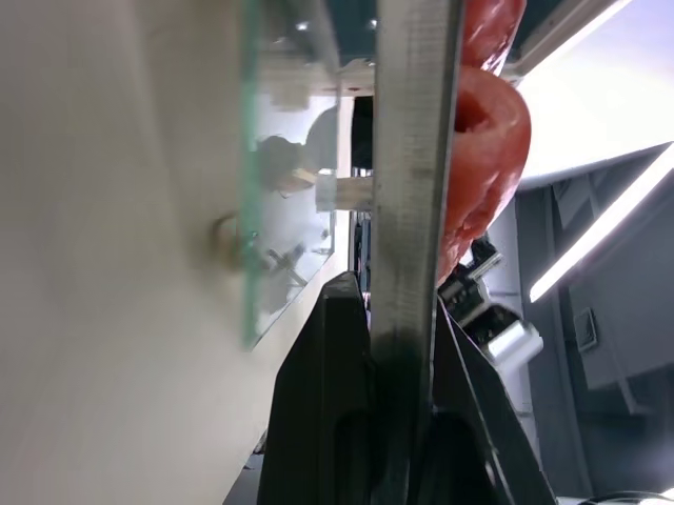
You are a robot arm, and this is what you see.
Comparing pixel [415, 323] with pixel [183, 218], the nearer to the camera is pixel [415, 323].
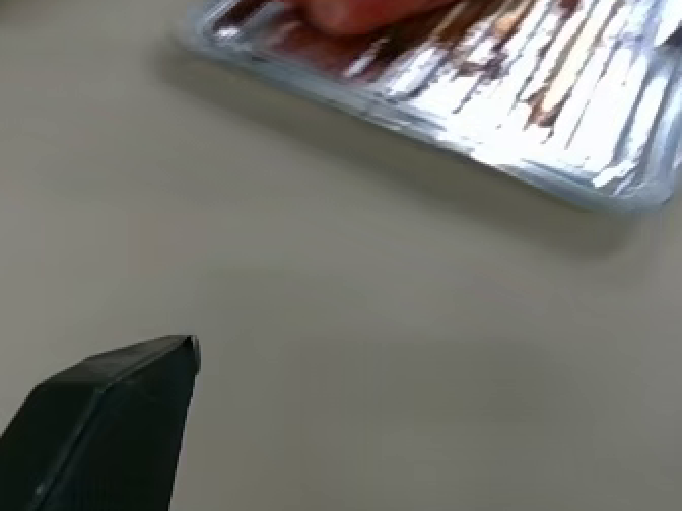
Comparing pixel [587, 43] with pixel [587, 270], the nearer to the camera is pixel [587, 270].
